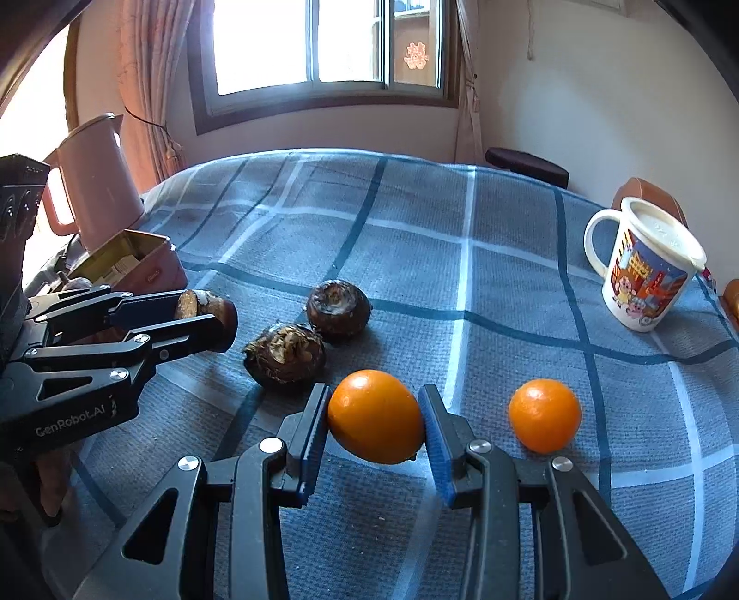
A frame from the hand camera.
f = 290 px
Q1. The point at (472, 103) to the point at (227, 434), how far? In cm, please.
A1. ~238.2 cm

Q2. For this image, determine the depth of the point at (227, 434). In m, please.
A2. ~0.127 m

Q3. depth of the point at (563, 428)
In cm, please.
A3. ~10.3 cm

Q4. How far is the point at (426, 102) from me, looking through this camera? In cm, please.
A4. ~146.9 cm

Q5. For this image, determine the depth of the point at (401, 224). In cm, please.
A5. ~26.4 cm

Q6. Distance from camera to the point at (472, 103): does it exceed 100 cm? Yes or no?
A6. yes

